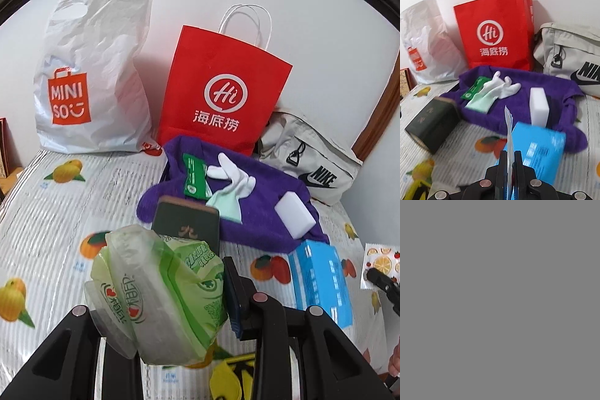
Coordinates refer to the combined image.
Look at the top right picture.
Input: Report the depth value at the red paper bag at (494, 34).
Output: around 41.1 cm
Input: Depth to the point at (519, 94), please.
Output: around 39.1 cm
Input: Guess how far the point at (498, 198) is from the lens.
Output: around 6.4 cm
Input: depth from camera for the point at (499, 75)
Output: around 42.9 cm
